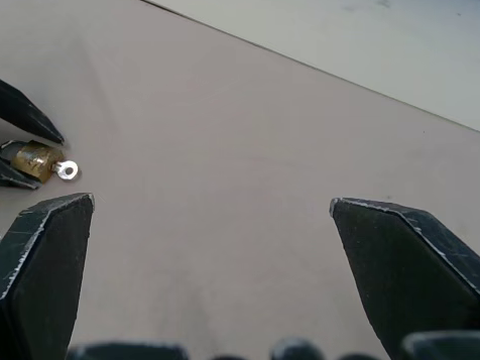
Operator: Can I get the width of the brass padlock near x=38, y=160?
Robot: 20 mm
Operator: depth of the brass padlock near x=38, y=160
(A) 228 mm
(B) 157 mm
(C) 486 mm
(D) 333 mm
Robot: (A) 228 mm
